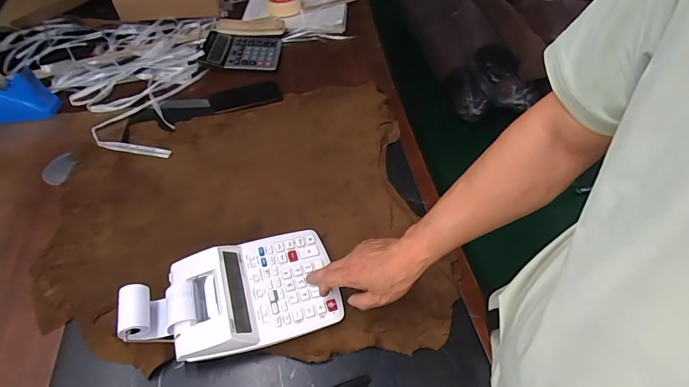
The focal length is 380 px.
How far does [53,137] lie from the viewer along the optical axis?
2.727 feet

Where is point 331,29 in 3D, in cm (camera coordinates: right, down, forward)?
(-3.9, -47.5, 110.1)

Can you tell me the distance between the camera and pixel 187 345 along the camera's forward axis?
1.586 feet

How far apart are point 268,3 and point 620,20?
1093mm

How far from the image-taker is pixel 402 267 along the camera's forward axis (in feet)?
1.51

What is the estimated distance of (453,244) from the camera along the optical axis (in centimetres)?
44.0

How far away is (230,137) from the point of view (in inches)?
31.40

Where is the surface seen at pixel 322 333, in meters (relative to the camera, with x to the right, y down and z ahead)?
(-0.031, 0.194, 0.529)

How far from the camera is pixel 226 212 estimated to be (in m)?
0.68

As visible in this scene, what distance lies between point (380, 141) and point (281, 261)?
0.35 m

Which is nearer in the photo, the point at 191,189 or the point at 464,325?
the point at 464,325

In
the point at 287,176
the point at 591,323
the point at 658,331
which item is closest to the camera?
the point at 658,331

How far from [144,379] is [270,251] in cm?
23.2

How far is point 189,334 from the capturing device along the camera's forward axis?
0.49m

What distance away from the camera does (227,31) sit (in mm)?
1050

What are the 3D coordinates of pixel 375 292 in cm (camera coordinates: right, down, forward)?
(3.9, 12.4, 47.4)

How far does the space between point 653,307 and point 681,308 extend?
0.55 inches

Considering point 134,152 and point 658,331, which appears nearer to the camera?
point 658,331

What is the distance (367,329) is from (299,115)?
1.647 ft

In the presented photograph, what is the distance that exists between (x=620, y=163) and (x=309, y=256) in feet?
1.42

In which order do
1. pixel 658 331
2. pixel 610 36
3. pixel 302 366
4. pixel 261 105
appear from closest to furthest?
pixel 658 331 → pixel 610 36 → pixel 302 366 → pixel 261 105

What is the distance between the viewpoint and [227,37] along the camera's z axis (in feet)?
3.38

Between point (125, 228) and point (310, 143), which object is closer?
point (125, 228)
